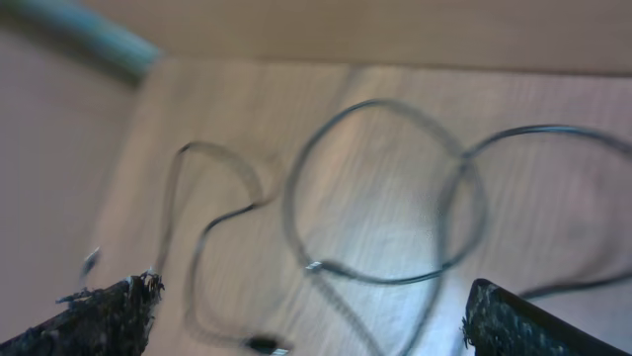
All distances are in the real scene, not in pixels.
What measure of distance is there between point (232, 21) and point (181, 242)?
0.27 m

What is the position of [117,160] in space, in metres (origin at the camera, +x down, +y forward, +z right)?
(-0.026, 0.522, -0.322)

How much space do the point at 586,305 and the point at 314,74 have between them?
30.9 centimetres

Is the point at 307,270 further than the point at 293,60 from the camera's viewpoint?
No

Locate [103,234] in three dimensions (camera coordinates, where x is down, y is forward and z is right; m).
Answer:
(0.092, 0.501, -0.331)

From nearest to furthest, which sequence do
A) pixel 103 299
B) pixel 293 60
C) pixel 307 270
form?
1. pixel 103 299
2. pixel 307 270
3. pixel 293 60

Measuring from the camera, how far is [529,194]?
24.2cm

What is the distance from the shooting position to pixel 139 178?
484mm

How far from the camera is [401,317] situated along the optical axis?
0.27 metres

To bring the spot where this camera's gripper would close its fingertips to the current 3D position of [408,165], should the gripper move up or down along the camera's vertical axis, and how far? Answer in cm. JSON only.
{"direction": "up", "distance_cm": 4.5}

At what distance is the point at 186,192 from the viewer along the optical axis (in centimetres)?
42.9

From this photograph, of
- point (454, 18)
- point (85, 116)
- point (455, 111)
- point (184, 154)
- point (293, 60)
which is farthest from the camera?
point (85, 116)

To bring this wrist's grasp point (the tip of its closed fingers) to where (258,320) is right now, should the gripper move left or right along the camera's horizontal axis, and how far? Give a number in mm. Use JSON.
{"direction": "left", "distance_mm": 58}

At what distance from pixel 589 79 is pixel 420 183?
0.14 m

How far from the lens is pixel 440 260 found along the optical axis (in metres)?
0.26

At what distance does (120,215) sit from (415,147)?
44.3cm

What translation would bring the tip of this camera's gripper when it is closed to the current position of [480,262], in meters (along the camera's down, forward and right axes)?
(0.033, 0.155, 0.131)

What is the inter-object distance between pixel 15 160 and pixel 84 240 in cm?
15.6

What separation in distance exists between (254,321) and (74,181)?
14.29 inches

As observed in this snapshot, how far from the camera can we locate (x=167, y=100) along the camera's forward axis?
0.49m

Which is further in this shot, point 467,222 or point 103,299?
point 467,222

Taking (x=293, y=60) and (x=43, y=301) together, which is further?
(x=43, y=301)

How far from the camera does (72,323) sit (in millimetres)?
64

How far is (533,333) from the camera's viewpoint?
0.221 feet

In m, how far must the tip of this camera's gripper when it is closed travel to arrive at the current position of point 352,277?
0.21

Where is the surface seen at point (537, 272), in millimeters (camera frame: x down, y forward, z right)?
(70, 231, 163)

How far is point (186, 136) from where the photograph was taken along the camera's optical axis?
0.45m
